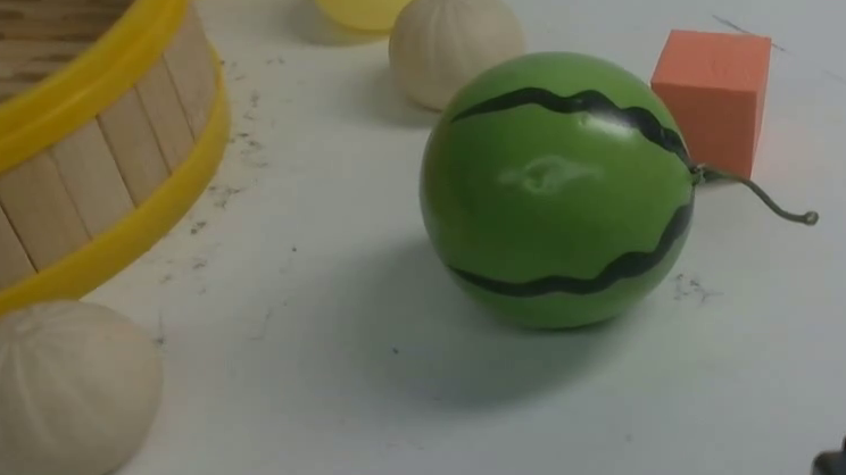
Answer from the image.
Prompt: For my lab report, what is the width of the green ball? Roughly is fine.
Response: Roughly 7 centimeters.

Prompt: Find which of the orange block and the green ball lies farther from the camera.
Response: The orange block.

